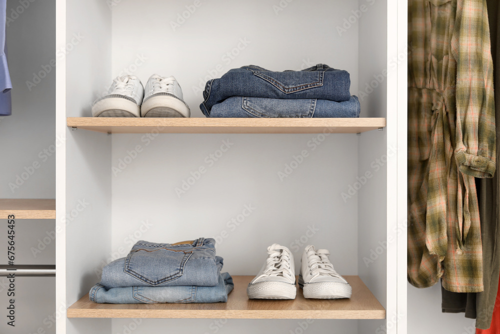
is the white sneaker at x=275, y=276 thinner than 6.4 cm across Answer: no
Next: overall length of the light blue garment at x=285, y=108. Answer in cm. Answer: Roughly 31.7 cm at its longest.
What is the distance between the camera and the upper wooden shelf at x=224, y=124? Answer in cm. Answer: About 106.0 cm from the camera.
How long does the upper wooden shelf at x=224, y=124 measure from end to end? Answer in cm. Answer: 66.9 cm, roughly.
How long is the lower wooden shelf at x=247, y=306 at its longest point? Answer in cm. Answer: 65.3 cm, roughly.
